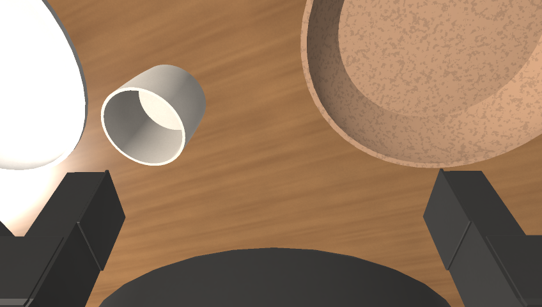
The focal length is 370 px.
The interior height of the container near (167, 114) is 3.3 centimetres.
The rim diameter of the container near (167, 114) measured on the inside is 3.9 centimetres.
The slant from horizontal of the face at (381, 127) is 56 deg.
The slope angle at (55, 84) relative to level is 0 deg.
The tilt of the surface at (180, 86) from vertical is 2 deg.
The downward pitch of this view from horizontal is 57 deg.
